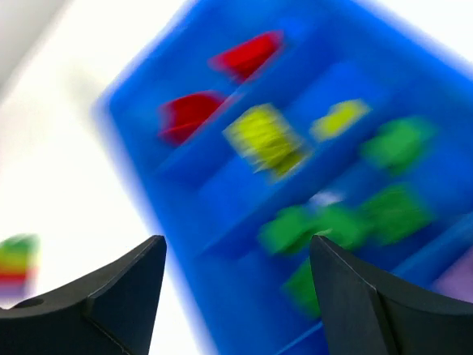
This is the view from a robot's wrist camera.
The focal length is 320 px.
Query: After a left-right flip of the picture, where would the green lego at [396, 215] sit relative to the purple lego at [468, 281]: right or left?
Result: right
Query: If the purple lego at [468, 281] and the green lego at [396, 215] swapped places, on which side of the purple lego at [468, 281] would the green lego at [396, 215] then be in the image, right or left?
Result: right
